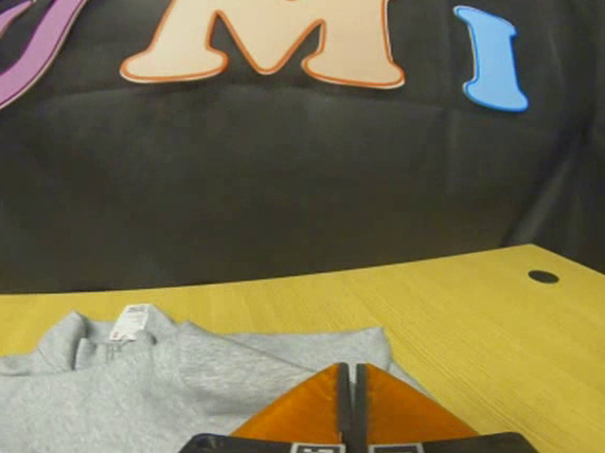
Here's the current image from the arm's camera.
What is the distance between the camera and point [254, 310]?
1: 9.1 inches
2: 33.8 inches
3: 17.5 inches
3: 17.5 inches
Any idea how far point [254, 310] is from point [501, 121]?
1: 21.1 inches
2: 35.5 inches
1: 21.1 inches
Need the closer of point [129, 59] and point [501, 121] to the camera.
1: point [501, 121]
2: point [129, 59]
2: point [129, 59]
In this picture, how far from the camera is point [403, 432]?
1: 3.2 inches
2: 5.8 inches
1: 3.2 inches
Is point [504, 77] less than 40 inches away from where the picture was taken?
1: Yes
2: No
1: Yes
Please give distance of point [415, 95] from point [250, 193].
1: 25.2 inches
2: 2.6 inches
3: 5.5 inches
4: 11.8 inches
4: 11.8 inches
Can you tell how far point [250, 193] is from the camera?
1: 27.5 inches
2: 19.4 inches
2: 19.4 inches
Let me know the depth of point [415, 95].
1: 11.4 inches
2: 18.2 inches
2: 18.2 inches
